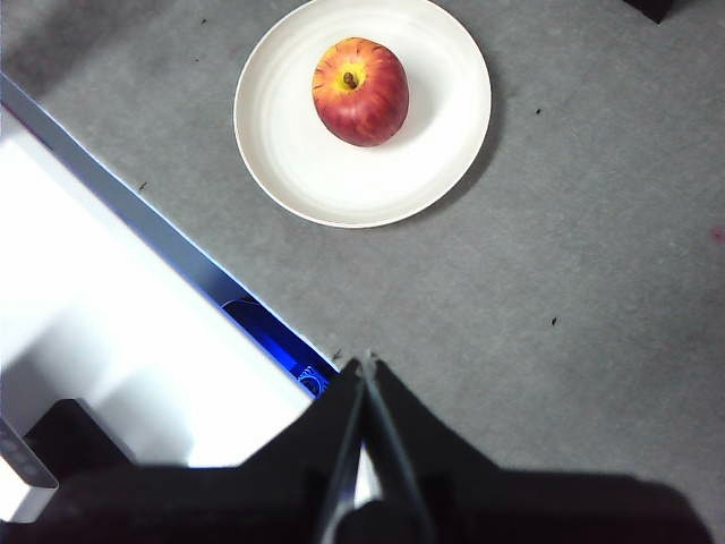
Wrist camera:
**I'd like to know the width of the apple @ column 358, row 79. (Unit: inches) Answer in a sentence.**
The real-world width of the apple @ column 358, row 79 is close to 2.9 in.

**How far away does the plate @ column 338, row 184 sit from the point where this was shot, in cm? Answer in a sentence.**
Looking through the camera, the plate @ column 338, row 184 is about 40.7 cm away.

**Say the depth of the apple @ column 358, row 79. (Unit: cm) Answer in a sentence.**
The apple @ column 358, row 79 appears at a camera distance of 36.0 cm.

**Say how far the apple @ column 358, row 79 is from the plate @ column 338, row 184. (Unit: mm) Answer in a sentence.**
The distance separating the apple @ column 358, row 79 and the plate @ column 338, row 184 is roughly 82 mm.

